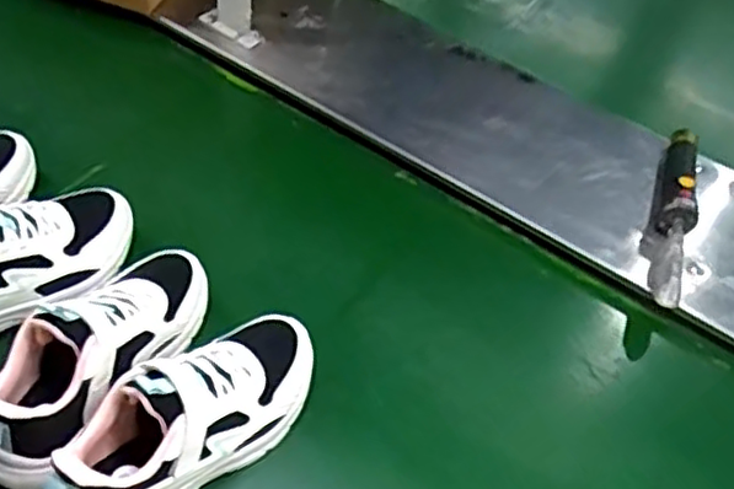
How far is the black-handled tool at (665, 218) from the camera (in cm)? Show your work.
Edges: (691, 131), (653, 300)
True size parallel to the image plane ≈ 18.4 cm
Size in pixels = √((691 - 653)² + (300 - 131)²) = 173 px
Focal length ≈ 780 px
Depth = focal length · true size / size in pixels = 780 · 18.4 / 173 = 83.0 cm
